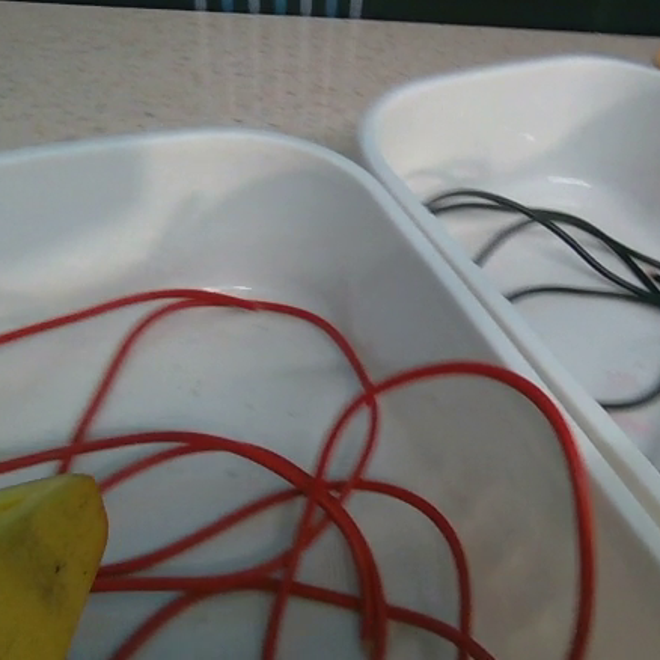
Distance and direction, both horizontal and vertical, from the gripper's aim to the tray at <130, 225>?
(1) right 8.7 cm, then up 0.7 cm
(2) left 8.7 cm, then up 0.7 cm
(2) left 8.7 cm, then up 0.7 cm

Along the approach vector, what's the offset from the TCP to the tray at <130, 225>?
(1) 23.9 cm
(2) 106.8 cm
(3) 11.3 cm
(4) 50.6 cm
(3) 11.3 cm

